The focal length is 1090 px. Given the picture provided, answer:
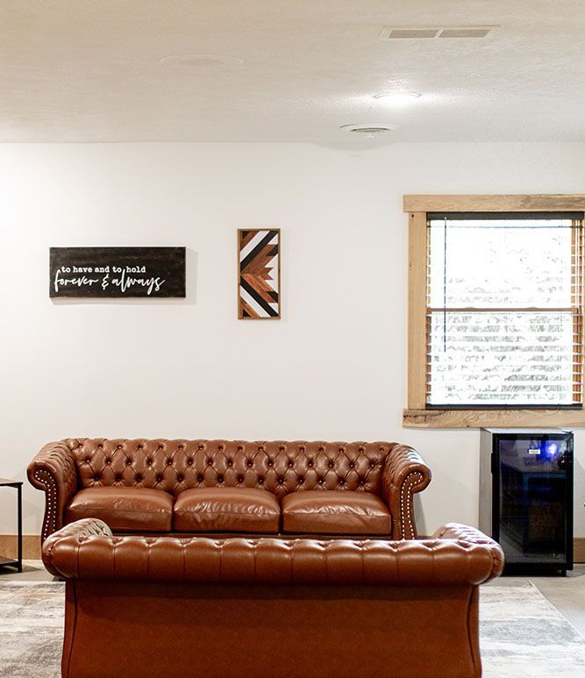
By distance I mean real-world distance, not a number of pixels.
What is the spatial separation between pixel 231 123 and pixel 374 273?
5.30ft

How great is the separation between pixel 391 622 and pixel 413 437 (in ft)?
12.3

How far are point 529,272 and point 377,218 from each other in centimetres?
120

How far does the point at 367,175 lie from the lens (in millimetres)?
8060

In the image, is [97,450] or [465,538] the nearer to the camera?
[465,538]

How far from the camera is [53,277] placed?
8.05 m

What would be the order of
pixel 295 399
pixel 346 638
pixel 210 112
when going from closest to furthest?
1. pixel 346 638
2. pixel 210 112
3. pixel 295 399

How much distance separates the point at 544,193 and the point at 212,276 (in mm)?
2534

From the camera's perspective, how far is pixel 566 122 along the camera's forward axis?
23.5 ft

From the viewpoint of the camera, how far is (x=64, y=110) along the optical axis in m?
6.74

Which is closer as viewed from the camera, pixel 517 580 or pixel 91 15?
pixel 91 15

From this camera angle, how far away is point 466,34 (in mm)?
4856

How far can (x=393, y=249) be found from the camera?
808cm

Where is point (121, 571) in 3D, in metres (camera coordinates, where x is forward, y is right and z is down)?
(4.32, -0.68, 0.93)

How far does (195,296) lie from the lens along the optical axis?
810 cm

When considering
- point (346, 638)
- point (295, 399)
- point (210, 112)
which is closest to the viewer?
point (346, 638)

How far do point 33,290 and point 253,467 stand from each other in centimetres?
213

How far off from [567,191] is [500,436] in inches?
75.7

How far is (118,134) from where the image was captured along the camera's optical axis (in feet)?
25.3

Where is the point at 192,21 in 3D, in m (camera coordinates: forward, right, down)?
(4.62, -0.43, -1.35)

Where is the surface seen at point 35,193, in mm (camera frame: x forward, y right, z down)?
(8067, -1915, -1085)

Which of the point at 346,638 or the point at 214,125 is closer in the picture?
the point at 346,638

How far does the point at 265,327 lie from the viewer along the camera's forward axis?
8099 millimetres
